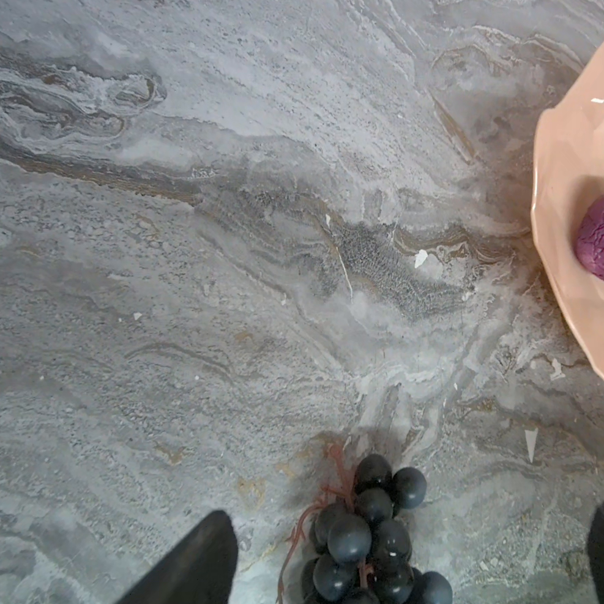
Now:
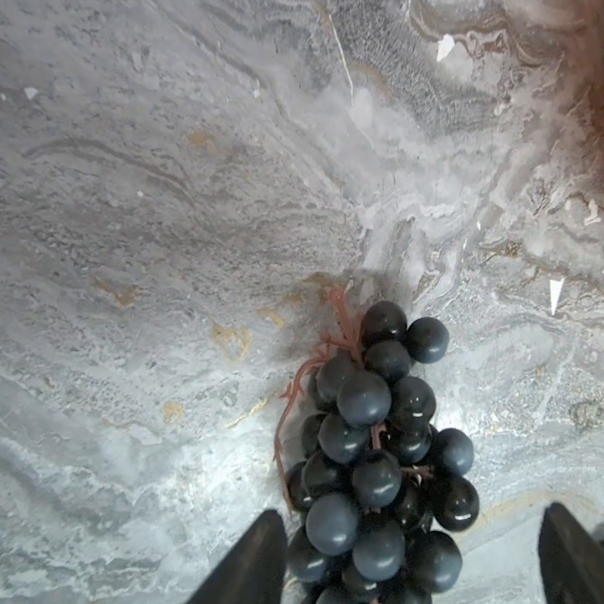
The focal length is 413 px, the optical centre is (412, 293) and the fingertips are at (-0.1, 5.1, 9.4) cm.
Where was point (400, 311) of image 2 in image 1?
[385, 462]
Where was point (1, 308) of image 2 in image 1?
[89, 467]
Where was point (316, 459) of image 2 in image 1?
[310, 599]
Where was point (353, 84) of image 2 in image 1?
[352, 289]
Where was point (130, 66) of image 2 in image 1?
[201, 293]
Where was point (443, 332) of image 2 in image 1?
[420, 480]
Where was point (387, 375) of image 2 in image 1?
[371, 518]
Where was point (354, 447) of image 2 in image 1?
[341, 585]
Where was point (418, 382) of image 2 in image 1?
[396, 525]
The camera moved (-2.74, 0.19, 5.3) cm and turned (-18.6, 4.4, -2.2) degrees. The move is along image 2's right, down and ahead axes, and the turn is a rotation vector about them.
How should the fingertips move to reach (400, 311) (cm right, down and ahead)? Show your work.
Match in image 1: (385, 462)
Lens distortion: small
Corrected for the turn = (385, 462) rotated by (18.6, -4.4, 2.2) degrees = (352, 318)
Shift in x = 352 − 400 = -48 px
Pixels from centre = 352 − 412 = -60 px
Depth = (focal length × move right − pixels from centre × move ahead) ÷ shift = (413 × (-2.74) − (-60) × 5.3) ÷ (-48) = (-1131.62 − (-318)) ÷ (-48) = -813.62 ÷ (-48) = 17.0 cm
Right of the camera = (x − centre x) × depth ÷ focal length = (400 − 412) × 17.0 ÷ 413 = -0.5 cm
Down from the camera = (y − centre y) × depth ÷ focal length = (311 − 293) × 17.0 ÷ 413 = 0.7 cm
Offset = (right, down, depth) − fingertips = (-0.5, 0.7, 17.0) − (-0.1, 5.1, 9.4) = (-0.4, -4.4, 7.6) cm
Would the fingertips close on that exact spot? no
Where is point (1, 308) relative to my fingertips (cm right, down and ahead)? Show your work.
Match in image 1: (89, 467)
Lens distortion: small
Corrected for the turn = (89, 467) rotated by (18.6, -4.4, 2.2) degrees = (58, 317)
Shift in x = 58 − 1 = 57 px
Pixels from centre = 58 − 412 = -354 px
Depth = (focal length × move right − pixels from centre × move ahead) ÷ shift = (413 × (-2.74) − (-354) × 5.3) ÷ 57 = (-1131.62 − (-1876.2)) ÷ 57 = 744.58 ÷ 57 = 13.1 cm
Right of the camera = (x − centre x) × depth ÷ focal length = (1 − 412) × 13.1 ÷ 413 = -13.0 cm
Down from the camera = (y − centre y) × depth ÷ focal length = (308 − 293) × 13.1 ÷ 413 = 0.5 cm
Offset = (right, down, depth) − fingertips = (-13.0, 0.5, 13.1) − (-0.1, 5.1, 9.4) = (-12.9, -4.6, 3.7) cm
Would the fingertips close on that exact spot? no
